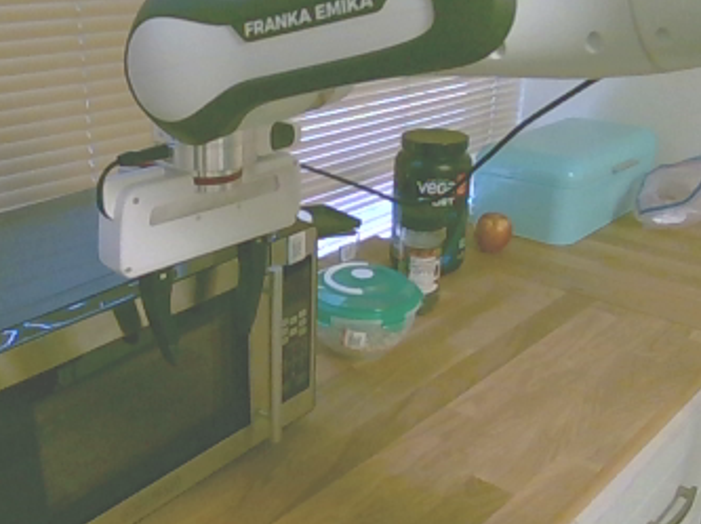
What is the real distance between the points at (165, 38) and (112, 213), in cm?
17.7
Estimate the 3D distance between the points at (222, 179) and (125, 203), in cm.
8.6
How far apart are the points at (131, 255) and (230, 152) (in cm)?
11.2
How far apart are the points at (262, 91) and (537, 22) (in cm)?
15.6
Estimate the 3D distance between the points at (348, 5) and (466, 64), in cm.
6.9
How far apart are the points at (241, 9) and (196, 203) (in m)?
0.231
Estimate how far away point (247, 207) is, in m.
0.730
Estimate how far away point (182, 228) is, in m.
0.688
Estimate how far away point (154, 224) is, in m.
0.667
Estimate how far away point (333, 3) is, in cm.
44.8
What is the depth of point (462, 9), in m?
0.415
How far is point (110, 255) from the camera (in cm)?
66.4
